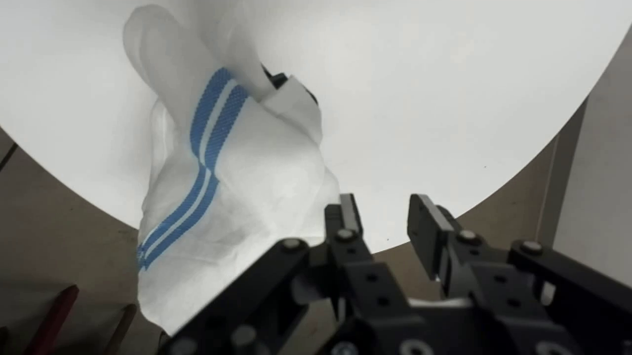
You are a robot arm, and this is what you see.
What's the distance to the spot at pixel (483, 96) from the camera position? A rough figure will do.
21 inches.
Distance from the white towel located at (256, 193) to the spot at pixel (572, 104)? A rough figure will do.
24 inches.
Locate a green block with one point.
Green block not visible.
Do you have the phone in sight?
No.
